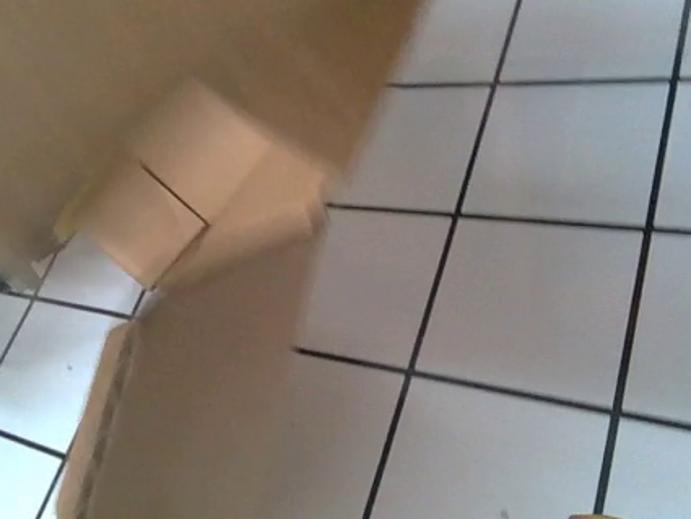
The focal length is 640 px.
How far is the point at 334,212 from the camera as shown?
0.416 meters

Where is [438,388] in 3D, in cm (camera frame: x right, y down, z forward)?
(4.7, 6.7, 33.2)

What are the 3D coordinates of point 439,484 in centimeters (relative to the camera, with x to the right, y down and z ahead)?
(4.5, 10.8, 30.6)

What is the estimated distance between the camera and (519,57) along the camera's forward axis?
17.04 inches

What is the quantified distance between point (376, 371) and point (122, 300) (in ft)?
0.642

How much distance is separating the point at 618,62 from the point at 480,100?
0.080m

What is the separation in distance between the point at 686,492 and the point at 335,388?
17.0 centimetres

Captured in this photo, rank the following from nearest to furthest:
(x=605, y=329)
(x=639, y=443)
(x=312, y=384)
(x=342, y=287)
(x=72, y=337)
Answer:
(x=639, y=443) < (x=605, y=329) < (x=312, y=384) < (x=342, y=287) < (x=72, y=337)

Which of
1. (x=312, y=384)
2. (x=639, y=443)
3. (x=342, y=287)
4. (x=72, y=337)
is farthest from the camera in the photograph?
(x=72, y=337)

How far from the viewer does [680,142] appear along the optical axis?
36.4cm

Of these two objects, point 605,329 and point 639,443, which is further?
point 605,329

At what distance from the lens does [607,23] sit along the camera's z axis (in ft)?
1.388

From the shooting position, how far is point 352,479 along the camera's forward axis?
320 millimetres

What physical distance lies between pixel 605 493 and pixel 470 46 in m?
0.299

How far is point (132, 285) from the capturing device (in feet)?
1.445

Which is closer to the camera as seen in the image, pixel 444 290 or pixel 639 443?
pixel 639 443

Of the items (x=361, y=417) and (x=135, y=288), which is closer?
(x=361, y=417)

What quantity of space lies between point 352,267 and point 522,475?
154 millimetres

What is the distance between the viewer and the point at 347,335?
0.365 metres

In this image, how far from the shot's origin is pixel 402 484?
12.25 inches

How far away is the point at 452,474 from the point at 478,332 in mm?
75

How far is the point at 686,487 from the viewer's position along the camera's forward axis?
27.5 cm

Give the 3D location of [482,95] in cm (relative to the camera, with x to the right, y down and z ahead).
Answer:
(8.6, -10.3, 42.6)
